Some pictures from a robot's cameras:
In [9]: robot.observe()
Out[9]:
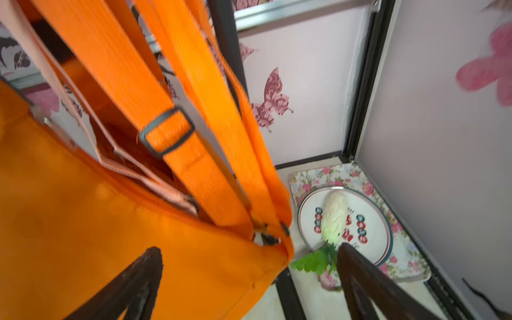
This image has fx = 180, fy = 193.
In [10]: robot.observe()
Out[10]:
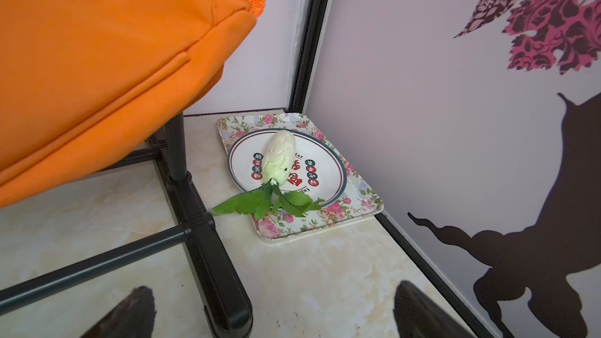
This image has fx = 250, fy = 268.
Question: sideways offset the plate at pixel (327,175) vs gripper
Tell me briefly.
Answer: Estimate: 94 mm right.

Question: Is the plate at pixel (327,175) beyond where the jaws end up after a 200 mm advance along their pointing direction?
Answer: Yes.

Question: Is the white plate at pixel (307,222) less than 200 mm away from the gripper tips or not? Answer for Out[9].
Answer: No.

